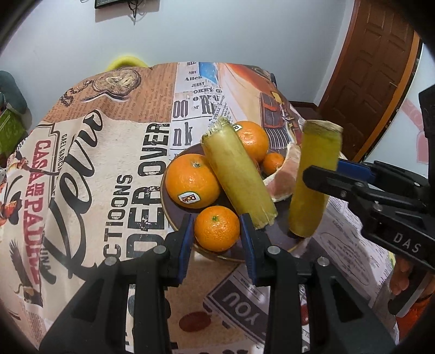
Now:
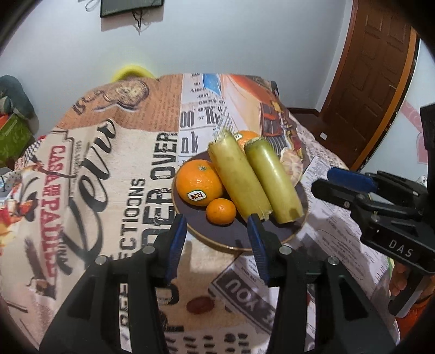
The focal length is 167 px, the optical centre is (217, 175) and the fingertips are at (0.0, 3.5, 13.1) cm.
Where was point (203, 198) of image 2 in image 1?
[196, 199]
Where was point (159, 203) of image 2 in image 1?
[146, 203]
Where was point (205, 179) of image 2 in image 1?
[199, 178]
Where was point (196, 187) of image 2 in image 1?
[188, 186]
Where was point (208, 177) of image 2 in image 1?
[202, 174]
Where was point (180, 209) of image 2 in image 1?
[169, 211]
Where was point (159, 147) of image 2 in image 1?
[149, 139]
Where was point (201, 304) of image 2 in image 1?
[196, 320]
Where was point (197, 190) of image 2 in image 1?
[189, 190]
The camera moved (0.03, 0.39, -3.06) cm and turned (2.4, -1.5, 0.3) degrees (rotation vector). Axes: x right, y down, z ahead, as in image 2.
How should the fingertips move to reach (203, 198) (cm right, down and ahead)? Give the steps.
In image 1: (196, 199)
Lens distortion: small
Corrected for the turn = (196, 199) rotated by (-2.4, 1.5, -0.3) degrees = (200, 206)
Disparity in y = 206 − 198 = 8 px, too small to triangulate
Depth by eye ≈ 19.1 cm
Right of the camera = (x − centre x) × depth / focal length = (203 − 217) × 19.1 / 167 = -1.6 cm
Down from the camera = (y − centre y) × depth / focal length = (198 − 175) × 19.1 / 167 = 2.6 cm
From the fingertips = (right, down, depth) − fingertips = (-1.6, 2.6, 19.1) − (0.0, 3.5, 13.1) = (-1.6, -0.9, 6.0) cm
Would the fingertips close on that exact spot? no
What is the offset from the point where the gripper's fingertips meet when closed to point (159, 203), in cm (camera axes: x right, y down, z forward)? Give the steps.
In image 1: (146, 203)
Lens distortion: small
Corrected for the turn = (146, 203) rotated by (-2.4, 1.5, -0.3) degrees = (151, 210)
Disparity in x = 151 − 159 = -8 px, too small to triangulate
Depth by eye ≈ 21.4 cm
Right of the camera ≈ -7.9 cm
Down from the camera ≈ 3.7 cm
From the fingertips = (right, down, depth) − fingertips = (-7.9, 3.7, 21.4) − (0.0, 3.5, 13.1) = (-7.9, 0.2, 8.3) cm
Would the fingertips close on that exact spot? no
